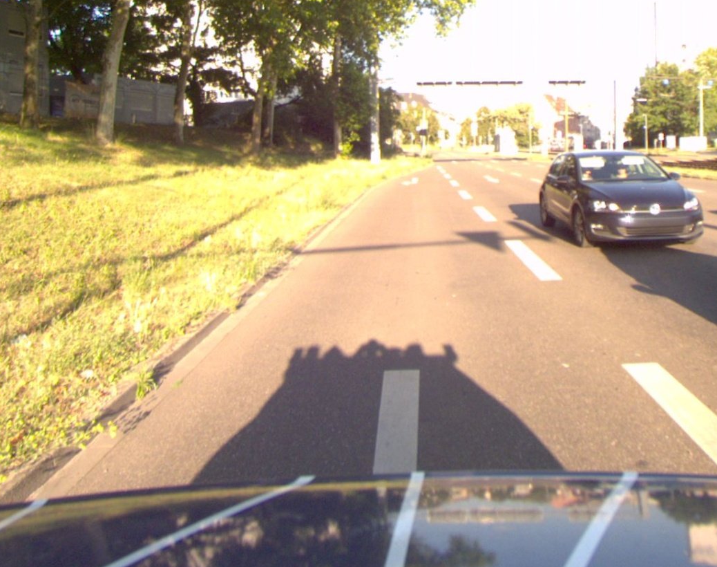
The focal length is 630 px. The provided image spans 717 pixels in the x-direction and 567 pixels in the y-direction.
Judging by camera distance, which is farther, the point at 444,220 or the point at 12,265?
the point at 444,220

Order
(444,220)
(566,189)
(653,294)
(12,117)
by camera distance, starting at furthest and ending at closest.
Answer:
(12,117) → (444,220) → (566,189) → (653,294)

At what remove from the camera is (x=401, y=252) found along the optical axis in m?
10.3

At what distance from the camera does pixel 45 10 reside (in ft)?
103

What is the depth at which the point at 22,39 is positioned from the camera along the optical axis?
30698 mm

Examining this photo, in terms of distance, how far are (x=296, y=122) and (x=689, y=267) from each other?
46.6 m

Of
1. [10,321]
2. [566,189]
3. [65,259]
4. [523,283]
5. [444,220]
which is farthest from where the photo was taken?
[444,220]

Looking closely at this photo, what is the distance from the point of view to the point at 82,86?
1307 inches

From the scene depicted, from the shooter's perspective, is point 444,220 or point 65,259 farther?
point 444,220

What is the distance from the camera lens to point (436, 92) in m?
40.0

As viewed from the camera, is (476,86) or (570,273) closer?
(570,273)

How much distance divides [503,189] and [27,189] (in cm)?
1517

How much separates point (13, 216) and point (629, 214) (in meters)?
9.33

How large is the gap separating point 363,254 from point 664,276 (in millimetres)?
4611

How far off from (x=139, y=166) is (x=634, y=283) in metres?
15.6

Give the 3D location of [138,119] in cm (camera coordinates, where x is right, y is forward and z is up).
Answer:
(-1312, 3830, 998)

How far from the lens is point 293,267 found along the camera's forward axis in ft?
31.4

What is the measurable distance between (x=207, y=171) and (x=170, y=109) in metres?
21.4

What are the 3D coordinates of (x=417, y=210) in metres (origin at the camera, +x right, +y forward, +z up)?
(1.66, 16.69, 1.98)

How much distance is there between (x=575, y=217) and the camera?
9316 millimetres

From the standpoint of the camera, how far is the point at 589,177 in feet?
33.9

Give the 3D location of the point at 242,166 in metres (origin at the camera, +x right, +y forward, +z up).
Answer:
(-4.68, 26.36, 4.94)

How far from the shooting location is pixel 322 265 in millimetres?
9538
